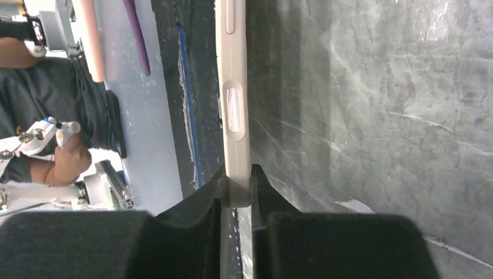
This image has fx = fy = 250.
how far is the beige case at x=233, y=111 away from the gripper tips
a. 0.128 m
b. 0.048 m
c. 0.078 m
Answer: b. 0.048 m
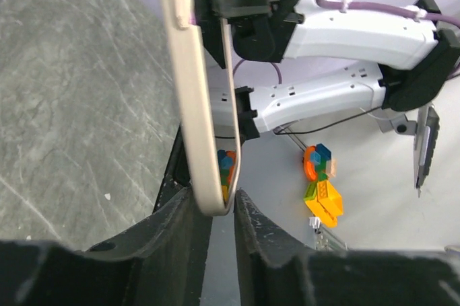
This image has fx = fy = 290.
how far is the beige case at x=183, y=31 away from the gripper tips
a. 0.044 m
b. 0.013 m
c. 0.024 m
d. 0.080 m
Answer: d. 0.080 m
